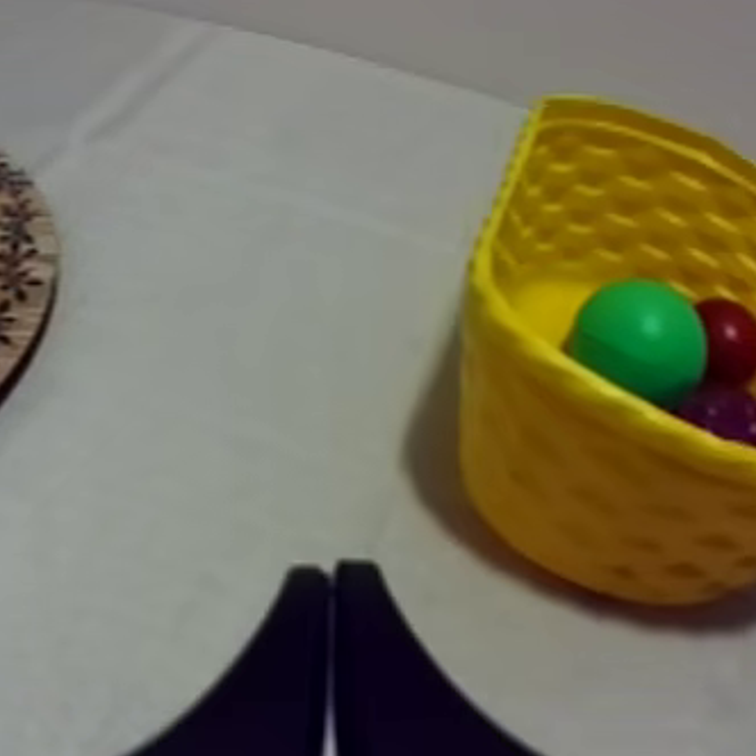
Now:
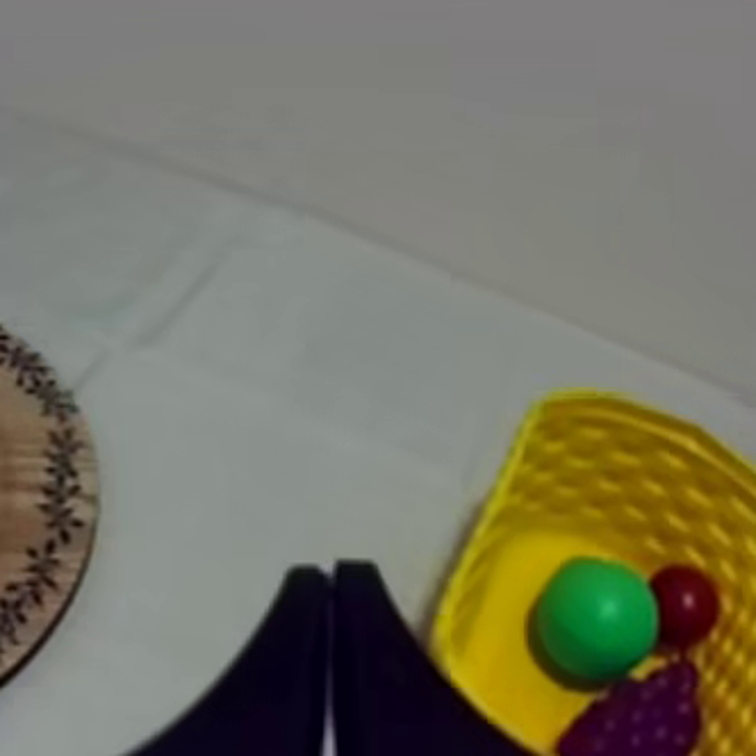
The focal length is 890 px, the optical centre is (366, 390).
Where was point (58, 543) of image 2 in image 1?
[12, 302]
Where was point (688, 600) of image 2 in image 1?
[731, 332]
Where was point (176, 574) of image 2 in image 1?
[151, 331]
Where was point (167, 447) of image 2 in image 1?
[133, 217]
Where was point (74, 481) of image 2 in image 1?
[29, 246]
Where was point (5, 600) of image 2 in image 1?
out of view
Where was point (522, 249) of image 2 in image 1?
[493, 42]
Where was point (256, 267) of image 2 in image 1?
[216, 72]
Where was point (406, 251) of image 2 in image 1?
[371, 58]
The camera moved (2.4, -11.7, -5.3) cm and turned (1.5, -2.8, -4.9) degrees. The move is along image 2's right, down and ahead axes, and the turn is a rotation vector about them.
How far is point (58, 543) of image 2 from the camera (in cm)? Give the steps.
In image 1: (12, 302)
Lens distortion: too large to triangulate
Depth by eye ≈ 42.2 cm
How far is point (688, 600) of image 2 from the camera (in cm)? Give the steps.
In image 1: (731, 332)
Lens distortion: too large to triangulate
Depth by eye ≈ 44.5 cm
